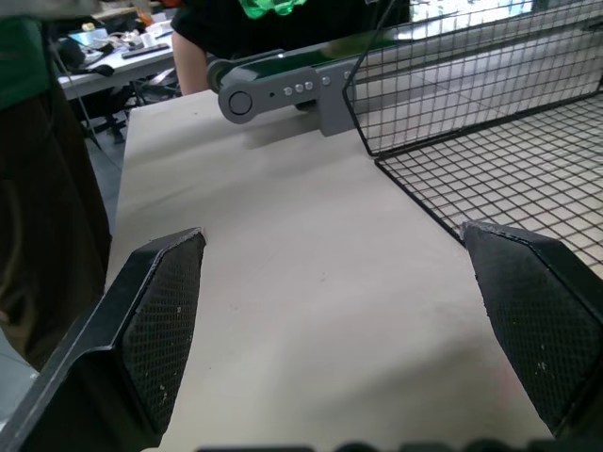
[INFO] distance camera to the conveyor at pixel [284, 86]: 35.4cm
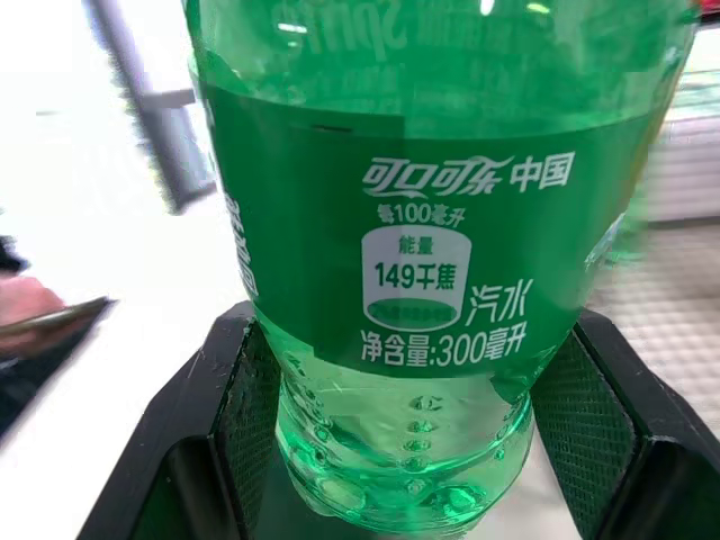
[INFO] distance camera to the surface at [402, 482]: 8.1cm
